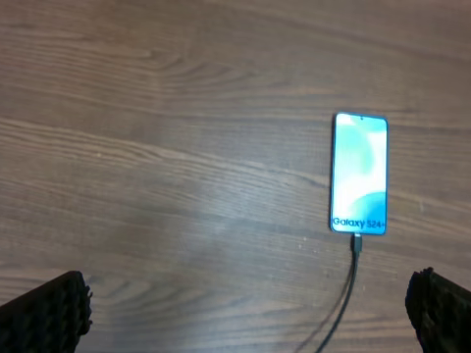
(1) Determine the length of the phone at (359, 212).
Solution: 15.5 cm end to end.
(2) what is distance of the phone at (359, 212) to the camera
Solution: The camera is 40.8 cm from the phone at (359, 212).
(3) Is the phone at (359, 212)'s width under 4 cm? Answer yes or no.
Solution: no
